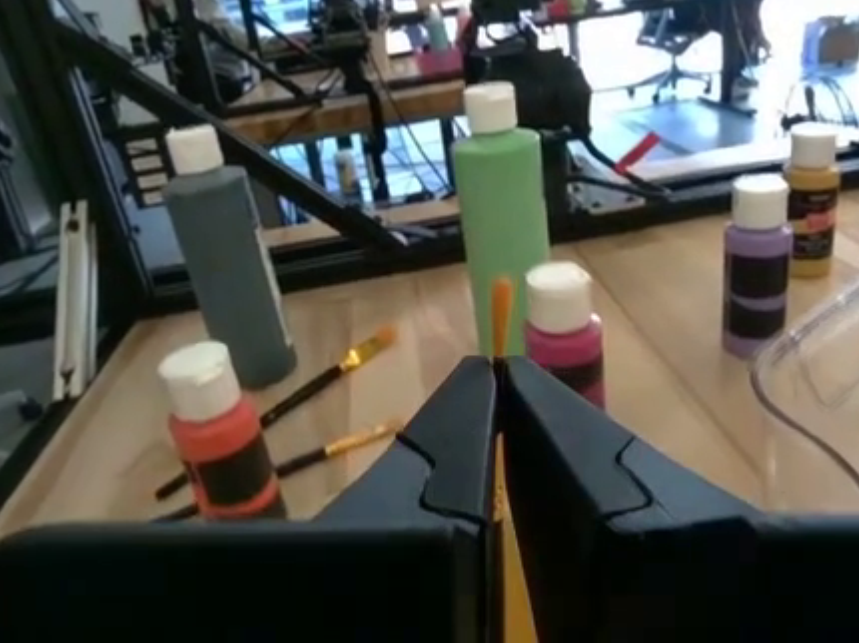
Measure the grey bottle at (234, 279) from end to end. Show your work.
Actual span ≈ 16.2 cm
Opposite edges: (187, 130), (268, 385)
Span in the image = √((268 − 187)² + (385 − 130)²) = 268 px
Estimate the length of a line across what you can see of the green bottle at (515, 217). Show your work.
Actual span ≈ 4.7 cm
Opposite edges: (462, 222), (546, 215)
Span in the image = √((546 − 462)² + (222 − 215)²) = 84 px
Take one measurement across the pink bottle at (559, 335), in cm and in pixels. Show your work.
Actual span ≈ 3.2 cm
Opposite edges: (524, 337), (600, 334)
Span in the image = √((600 − 524)² + (337 − 334)²) = 76 px
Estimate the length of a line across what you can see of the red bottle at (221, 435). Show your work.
Actual span ≈ 3.2 cm
Opposite edges: (177, 448), (258, 425)
Span in the image = √((258 − 177)² + (448 − 425)²) = 84 px
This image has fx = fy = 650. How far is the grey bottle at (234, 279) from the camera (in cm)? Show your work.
Depth = focal length × actual span ÷ span in the image = 650 × 16.2 ÷ 268 = 39.3 cm
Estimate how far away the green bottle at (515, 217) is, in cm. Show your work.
Depth = focal length × actual span ÷ span in the image = 650 × 4.7 ÷ 84 = 36.4 cm
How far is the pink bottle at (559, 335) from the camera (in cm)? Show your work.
Depth = focal length × actual span ÷ span in the image = 650 × 3.2 ÷ 76 = 27.4 cm
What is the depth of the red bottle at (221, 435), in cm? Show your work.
Depth = focal length × actual span ÷ span in the image = 650 × 3.2 ÷ 84 = 24.8 cm
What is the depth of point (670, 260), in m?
0.49
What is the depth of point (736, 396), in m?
0.34
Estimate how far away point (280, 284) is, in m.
0.54
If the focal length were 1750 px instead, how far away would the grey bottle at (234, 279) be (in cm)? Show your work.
Depth = focal length × actual span ÷ span in the image = 1750 × 16.2 ÷ 268 = 105.8 cm
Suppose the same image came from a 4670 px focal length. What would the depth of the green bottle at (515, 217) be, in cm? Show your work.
Depth = focal length × actual span ÷ span in the image = 4670 × 4.7 ÷ 84 = 261.3 cm
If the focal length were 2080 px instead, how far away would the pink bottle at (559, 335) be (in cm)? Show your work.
Depth = focal length × actual span ÷ span in the image = 2080 × 3.2 ÷ 76 = 87.6 cm
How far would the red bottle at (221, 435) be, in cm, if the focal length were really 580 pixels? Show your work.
Depth = focal length × actual span ÷ span in the image = 580 × 3.2 ÷ 84 = 22.1 cm
